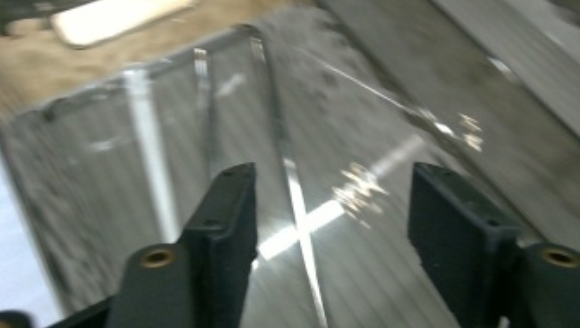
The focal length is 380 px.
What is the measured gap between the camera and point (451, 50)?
195mm

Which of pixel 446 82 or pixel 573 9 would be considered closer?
pixel 446 82

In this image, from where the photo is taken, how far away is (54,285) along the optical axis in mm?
119

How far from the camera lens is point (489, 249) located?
0.068 meters

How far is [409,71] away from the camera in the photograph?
231 mm

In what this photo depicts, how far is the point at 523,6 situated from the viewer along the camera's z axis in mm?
298

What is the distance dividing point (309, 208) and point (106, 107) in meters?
0.143

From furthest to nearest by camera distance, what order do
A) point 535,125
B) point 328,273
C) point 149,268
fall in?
point 328,273, point 535,125, point 149,268

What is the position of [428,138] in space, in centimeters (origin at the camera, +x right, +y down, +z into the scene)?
(6.2, -1.1, 16.6)

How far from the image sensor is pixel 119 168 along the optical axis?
221 mm

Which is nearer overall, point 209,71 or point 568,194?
point 568,194

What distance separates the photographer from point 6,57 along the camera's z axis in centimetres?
20.3

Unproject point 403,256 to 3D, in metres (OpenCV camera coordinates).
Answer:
(0.063, 0.051, 0.205)

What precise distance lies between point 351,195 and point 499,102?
3.65 inches

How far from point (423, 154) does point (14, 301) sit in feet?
0.697

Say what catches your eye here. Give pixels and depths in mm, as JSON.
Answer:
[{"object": "straw", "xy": [304, 235], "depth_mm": 208}]

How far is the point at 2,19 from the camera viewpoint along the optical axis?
19.0 centimetres

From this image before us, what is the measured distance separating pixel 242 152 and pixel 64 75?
119 millimetres
